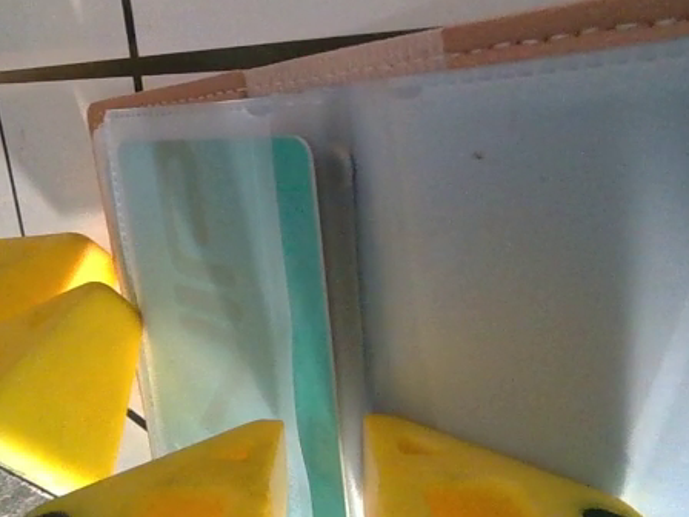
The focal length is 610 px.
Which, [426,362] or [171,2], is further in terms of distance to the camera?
[171,2]

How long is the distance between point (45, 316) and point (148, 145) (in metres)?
0.04

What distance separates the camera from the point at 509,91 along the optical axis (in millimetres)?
66

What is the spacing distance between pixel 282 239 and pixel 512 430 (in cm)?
4.1

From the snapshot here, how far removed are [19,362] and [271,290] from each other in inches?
1.87

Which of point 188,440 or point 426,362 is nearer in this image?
point 426,362

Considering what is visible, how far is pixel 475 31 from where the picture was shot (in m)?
0.07

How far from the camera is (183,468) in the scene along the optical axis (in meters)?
0.07

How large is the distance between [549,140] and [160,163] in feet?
0.23

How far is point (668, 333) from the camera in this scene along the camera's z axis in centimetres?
6.3

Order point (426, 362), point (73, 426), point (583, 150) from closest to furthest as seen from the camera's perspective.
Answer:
point (583, 150)
point (426, 362)
point (73, 426)

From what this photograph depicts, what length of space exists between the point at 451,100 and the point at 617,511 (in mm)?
47

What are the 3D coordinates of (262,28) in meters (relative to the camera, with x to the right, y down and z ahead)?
(-0.013, -0.037, 0.096)

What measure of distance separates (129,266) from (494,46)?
9.2cm

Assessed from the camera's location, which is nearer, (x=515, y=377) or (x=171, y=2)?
(x=515, y=377)

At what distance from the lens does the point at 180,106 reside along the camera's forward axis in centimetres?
10.1

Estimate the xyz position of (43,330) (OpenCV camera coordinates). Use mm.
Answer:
(-56, 13, 110)

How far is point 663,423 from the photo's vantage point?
0.07 meters

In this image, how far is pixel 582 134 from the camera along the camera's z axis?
62 millimetres

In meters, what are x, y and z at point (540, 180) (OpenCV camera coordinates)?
(0.021, -0.008, 0.066)

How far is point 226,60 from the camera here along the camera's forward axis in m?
0.10

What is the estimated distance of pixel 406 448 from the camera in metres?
0.08

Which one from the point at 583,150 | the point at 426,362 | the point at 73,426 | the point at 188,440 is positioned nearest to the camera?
the point at 583,150
